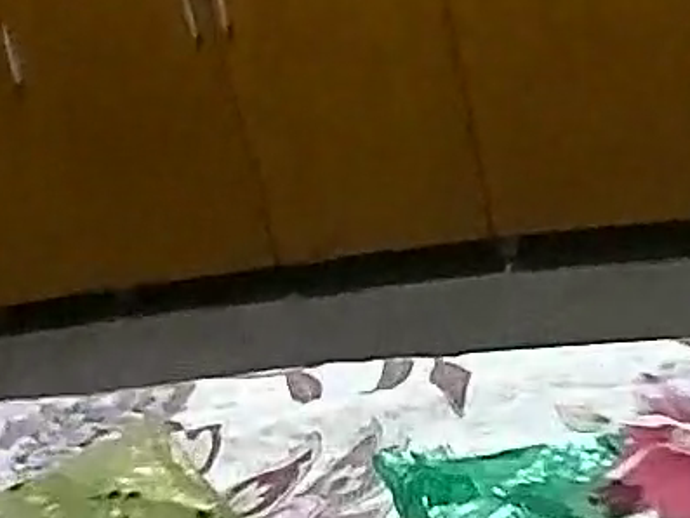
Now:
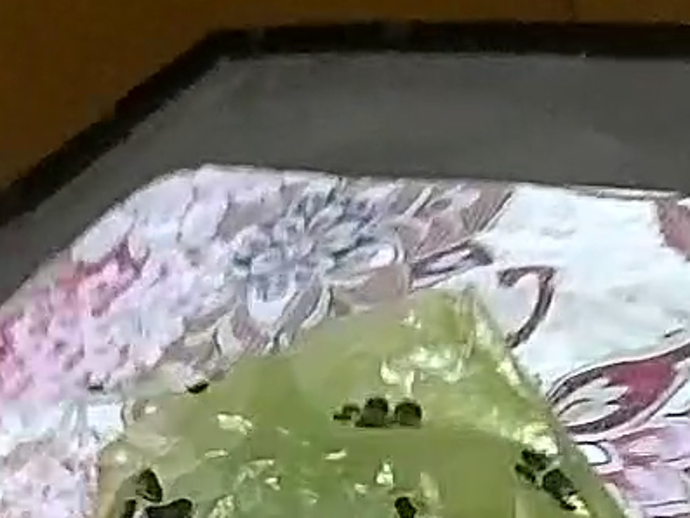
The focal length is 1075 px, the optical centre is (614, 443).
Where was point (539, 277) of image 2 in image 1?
[212, 431]
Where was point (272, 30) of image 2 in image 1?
[13, 308]
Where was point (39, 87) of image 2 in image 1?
out of view
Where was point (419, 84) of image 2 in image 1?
[151, 342]
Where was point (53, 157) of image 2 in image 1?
out of view
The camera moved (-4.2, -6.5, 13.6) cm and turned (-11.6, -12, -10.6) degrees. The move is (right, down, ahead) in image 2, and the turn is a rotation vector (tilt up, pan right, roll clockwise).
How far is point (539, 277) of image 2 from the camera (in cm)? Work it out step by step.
In image 1: (212, 431)
Lens distortion: too large to triangulate
Depth ≈ 27.9 cm
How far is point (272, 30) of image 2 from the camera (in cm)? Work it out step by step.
In image 1: (13, 308)
Lens distortion: too large to triangulate
Depth ≈ 180.7 cm
